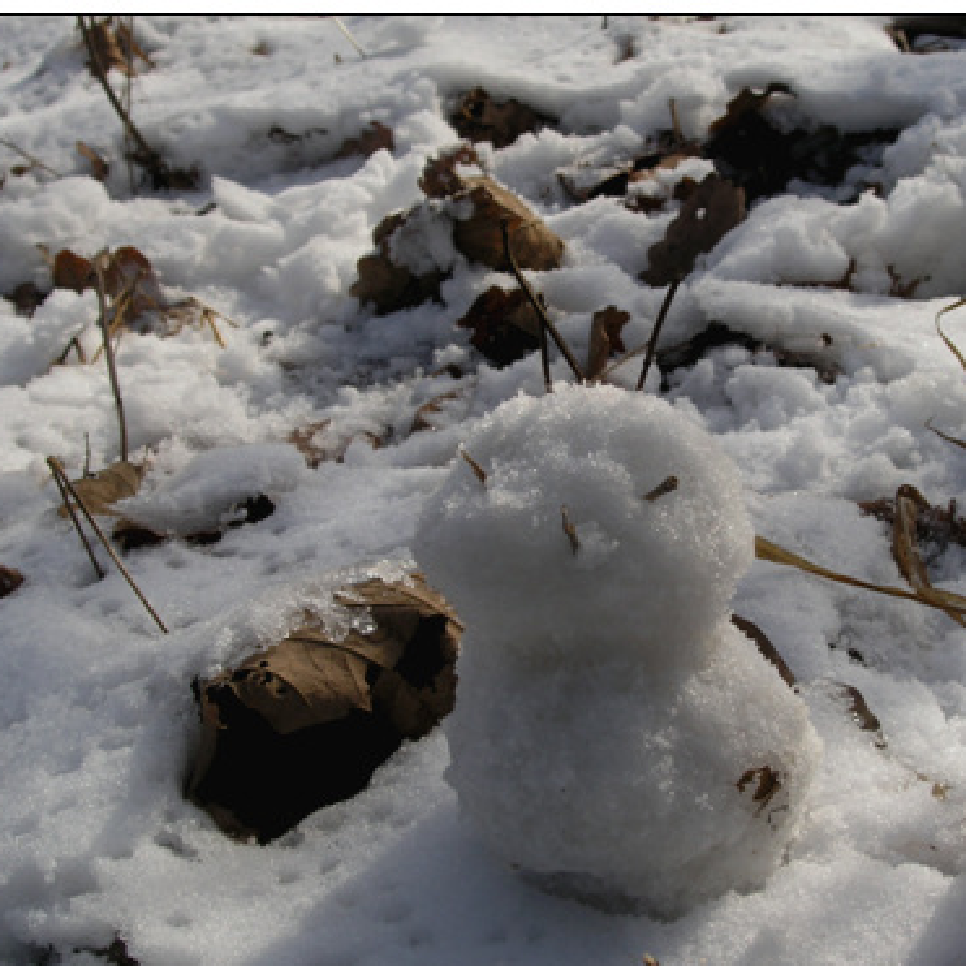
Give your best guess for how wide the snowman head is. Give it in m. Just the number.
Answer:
0.09
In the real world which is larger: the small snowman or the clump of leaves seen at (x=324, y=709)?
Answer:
small snowman
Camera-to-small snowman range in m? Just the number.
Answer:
0.41
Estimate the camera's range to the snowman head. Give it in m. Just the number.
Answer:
0.39
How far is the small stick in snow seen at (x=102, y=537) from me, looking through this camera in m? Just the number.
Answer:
0.56
